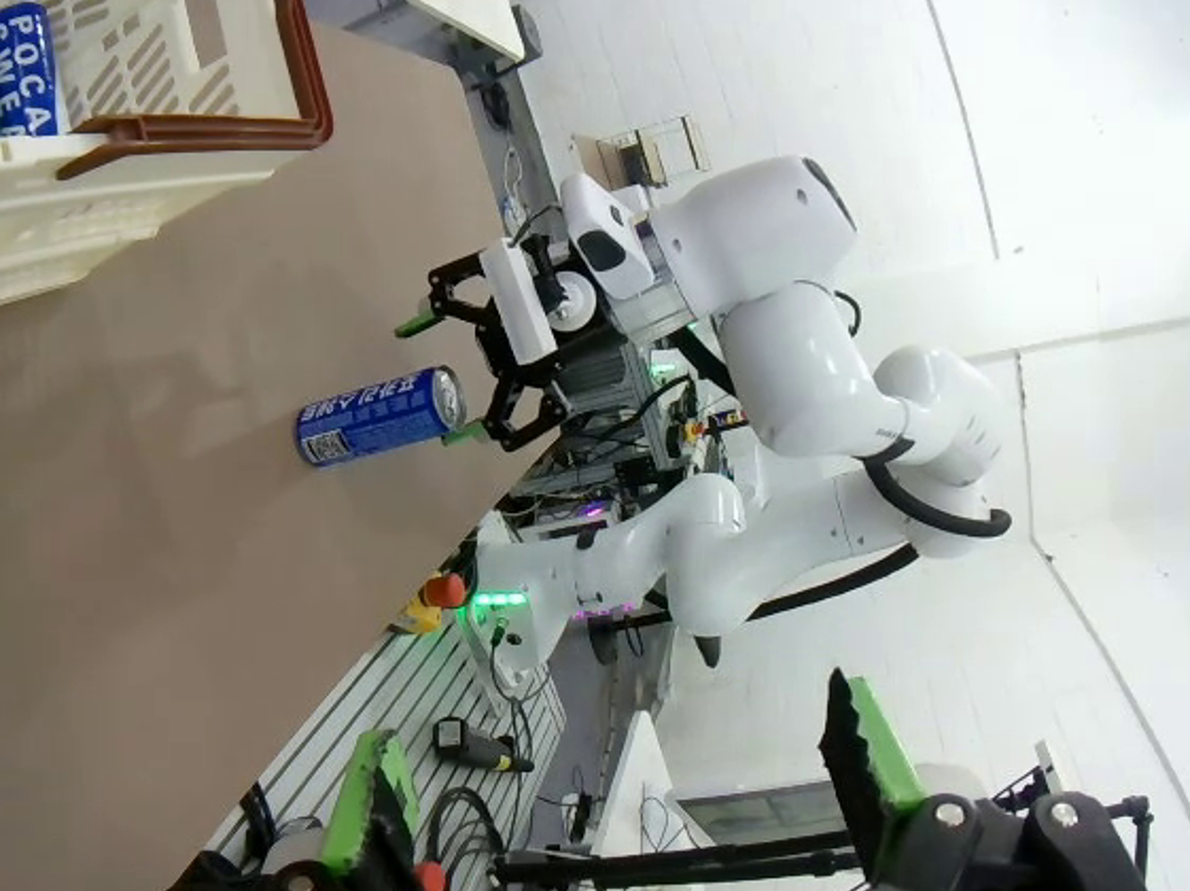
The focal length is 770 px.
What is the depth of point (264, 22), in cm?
29.7
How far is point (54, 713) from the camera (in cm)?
33.1
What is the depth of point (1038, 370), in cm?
362.1
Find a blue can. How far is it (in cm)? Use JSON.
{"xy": [418, 406], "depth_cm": 54.7}
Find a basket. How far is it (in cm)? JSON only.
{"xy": [191, 94], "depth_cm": 32.0}
